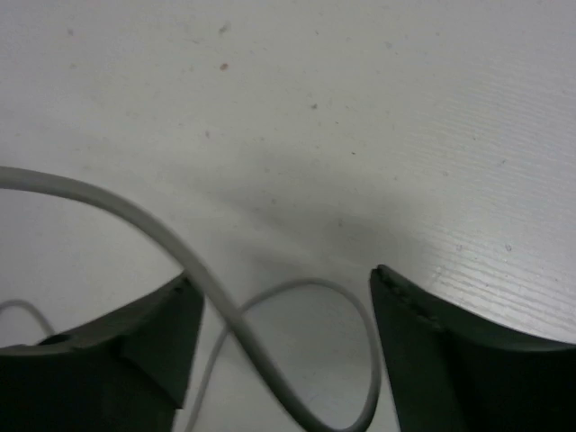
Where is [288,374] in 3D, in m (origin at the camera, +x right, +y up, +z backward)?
(-0.002, -0.092, -0.206)

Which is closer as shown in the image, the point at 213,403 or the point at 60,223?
the point at 213,403

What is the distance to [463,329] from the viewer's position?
79 millimetres

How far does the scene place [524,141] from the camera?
0.185m

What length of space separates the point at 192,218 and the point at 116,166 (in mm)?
73

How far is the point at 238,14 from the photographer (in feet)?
0.774

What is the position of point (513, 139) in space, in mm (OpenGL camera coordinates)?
(118, 42, -187)

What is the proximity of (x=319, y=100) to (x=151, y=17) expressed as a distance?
14.5 centimetres

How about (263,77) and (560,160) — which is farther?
(263,77)

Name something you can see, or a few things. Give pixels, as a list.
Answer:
- cable (171, 238)

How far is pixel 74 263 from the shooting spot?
25.2 cm

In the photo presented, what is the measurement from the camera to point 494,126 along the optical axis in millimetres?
190

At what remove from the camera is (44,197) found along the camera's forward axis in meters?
0.265

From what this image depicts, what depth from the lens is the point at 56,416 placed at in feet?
0.188

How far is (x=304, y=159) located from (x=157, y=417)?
0.157m

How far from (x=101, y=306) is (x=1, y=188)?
0.134m

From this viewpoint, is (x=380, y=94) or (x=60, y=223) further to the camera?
(x=60, y=223)

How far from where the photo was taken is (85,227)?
25.3cm
